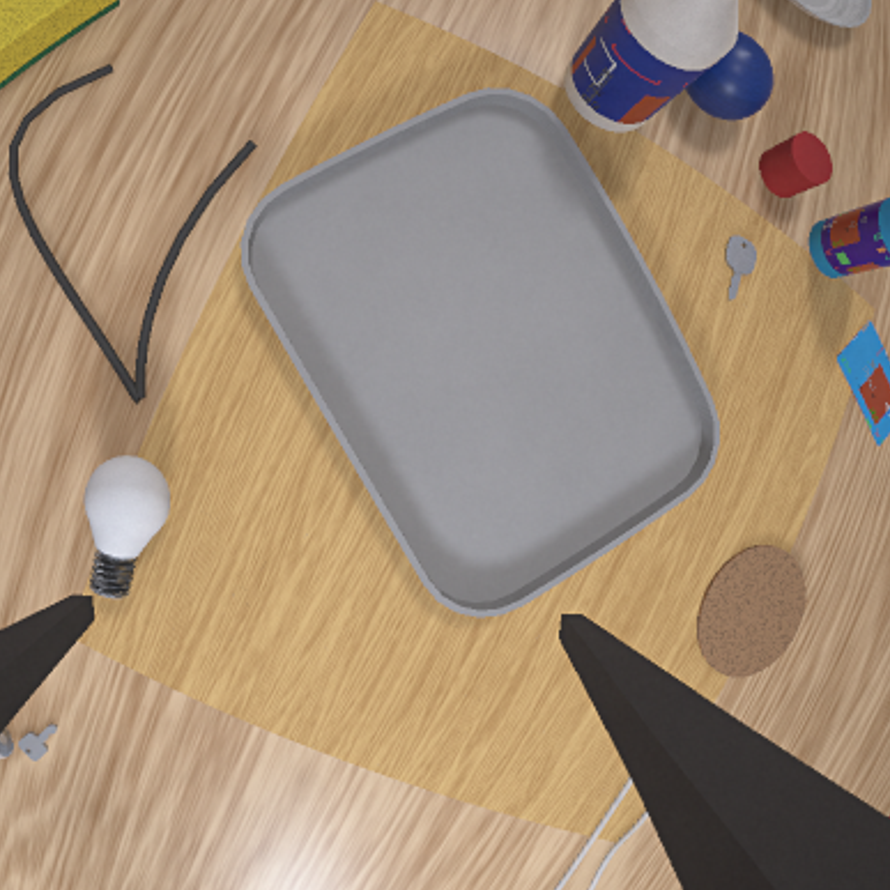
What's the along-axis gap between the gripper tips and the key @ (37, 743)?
21.3 centimetres.
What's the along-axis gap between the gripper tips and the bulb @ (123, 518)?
19.0 centimetres.
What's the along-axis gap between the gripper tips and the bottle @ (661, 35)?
16.6 centimetres.
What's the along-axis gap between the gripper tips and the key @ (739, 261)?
27.6 centimetres.
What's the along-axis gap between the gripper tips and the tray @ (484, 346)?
25.8 centimetres.
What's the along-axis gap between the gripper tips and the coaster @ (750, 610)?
25.3 centimetres.
